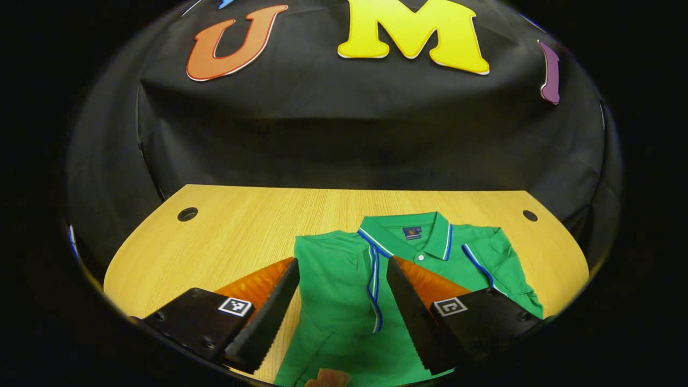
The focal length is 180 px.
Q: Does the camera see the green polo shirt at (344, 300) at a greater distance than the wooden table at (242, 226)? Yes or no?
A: no
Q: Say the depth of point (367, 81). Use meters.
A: about 0.27 meters
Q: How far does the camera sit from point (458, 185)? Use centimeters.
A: about 38 centimeters
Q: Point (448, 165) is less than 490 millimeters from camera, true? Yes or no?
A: yes
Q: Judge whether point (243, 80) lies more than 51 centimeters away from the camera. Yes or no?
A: no
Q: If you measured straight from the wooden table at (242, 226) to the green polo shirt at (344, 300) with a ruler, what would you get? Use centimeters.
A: about 23 centimeters
